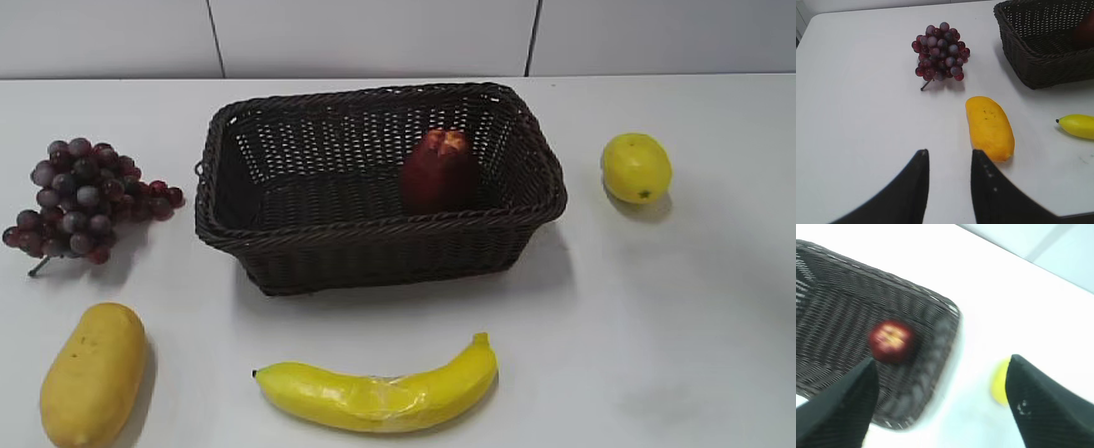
(1) Please give distance of the spot at pixel 967,294 from the spot at pixel 921,262.
1) 7 centimeters 2) 5 centimeters 3) 11 centimeters
Solution: 3
(2) How far off is the spot at pixel 961,337 from whoever took this picture?
1) 21 centimeters 2) 41 centimeters
Solution: 2
(3) I'd like the distance from the camera to the spot at pixel 967,294.
1) 12 centimeters 2) 23 centimeters 3) 42 centimeters
Solution: 3
(4) From where this photo was taken, how far away is the spot at pixel 969,413?
1) 71 centimeters 2) 40 centimeters 3) 22 centimeters
Solution: 2
(5) Estimate the camera's range to the spot at pixel 921,262.
1) 20 centimeters 2) 43 centimeters 3) 9 centimeters
Solution: 2
(6) Give me the depth of the spot at pixel 831,439.
1) 4 centimeters 2) 7 centimeters 3) 5 centimeters
Solution: 2
